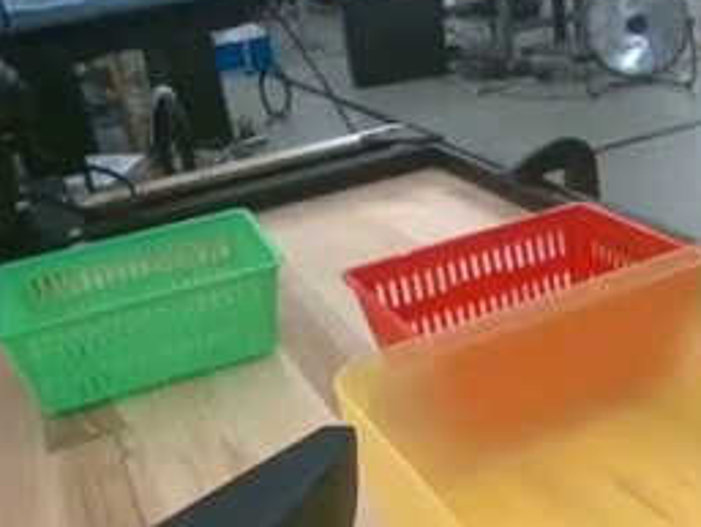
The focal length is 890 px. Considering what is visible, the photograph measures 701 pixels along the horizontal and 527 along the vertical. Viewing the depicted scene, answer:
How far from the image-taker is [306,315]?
56.0 centimetres

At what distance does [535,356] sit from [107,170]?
1.850 ft

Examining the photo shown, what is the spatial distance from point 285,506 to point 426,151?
74.1cm

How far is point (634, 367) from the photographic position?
402 millimetres

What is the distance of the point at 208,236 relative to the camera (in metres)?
0.590

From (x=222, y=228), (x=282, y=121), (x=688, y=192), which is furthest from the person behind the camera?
(x=282, y=121)

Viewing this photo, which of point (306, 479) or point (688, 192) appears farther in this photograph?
point (688, 192)

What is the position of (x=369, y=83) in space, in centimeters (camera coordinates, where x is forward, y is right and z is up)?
(498.7, 12.3, 99.1)

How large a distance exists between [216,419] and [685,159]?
3.181 meters

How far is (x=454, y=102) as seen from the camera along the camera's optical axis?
4.647 meters

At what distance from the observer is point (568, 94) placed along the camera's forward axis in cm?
443.6

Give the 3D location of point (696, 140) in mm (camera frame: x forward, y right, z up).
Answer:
(3469, 1409, 503)

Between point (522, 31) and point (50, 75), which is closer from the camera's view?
point (50, 75)

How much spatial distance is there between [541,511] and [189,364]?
0.234m

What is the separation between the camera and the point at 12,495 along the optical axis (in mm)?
429

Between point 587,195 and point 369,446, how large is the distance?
16.73 inches

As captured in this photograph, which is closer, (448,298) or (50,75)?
(448,298)

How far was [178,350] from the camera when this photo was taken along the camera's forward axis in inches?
19.73

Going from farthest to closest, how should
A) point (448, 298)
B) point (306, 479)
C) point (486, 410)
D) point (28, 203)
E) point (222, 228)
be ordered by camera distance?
point (28, 203) → point (222, 228) → point (448, 298) → point (486, 410) → point (306, 479)

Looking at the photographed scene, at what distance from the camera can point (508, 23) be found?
4.868 metres

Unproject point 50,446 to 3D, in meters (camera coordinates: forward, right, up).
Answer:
(0.466, -0.148, -0.092)

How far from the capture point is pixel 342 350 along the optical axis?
0.508 m

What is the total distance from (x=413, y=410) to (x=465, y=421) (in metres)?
0.029
